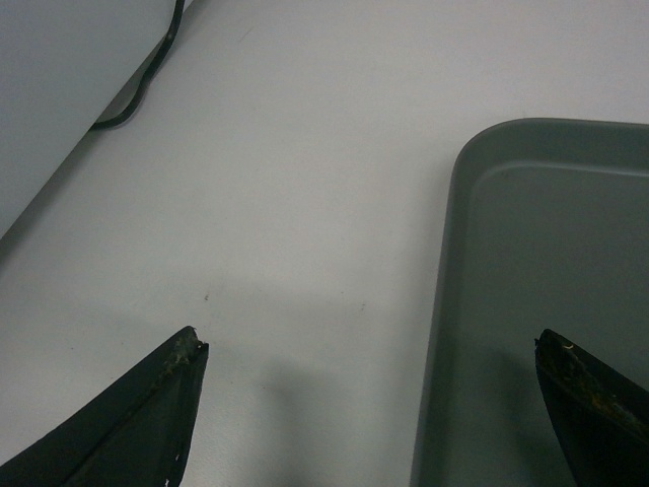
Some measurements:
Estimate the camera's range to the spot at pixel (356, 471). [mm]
111
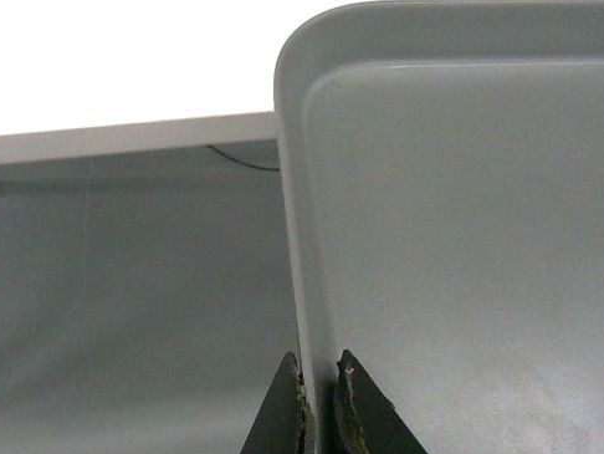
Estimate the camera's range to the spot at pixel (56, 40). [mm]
280
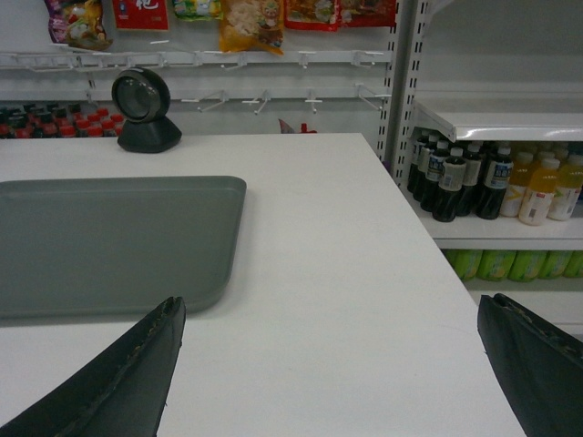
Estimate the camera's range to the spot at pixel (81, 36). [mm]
955
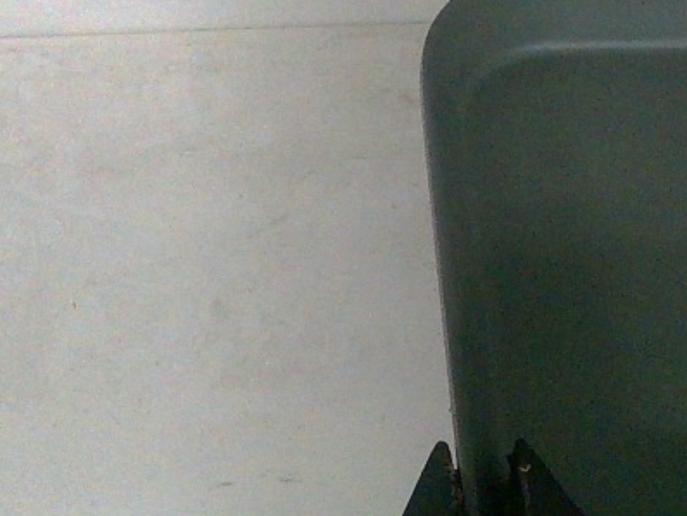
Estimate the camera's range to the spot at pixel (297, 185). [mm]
249
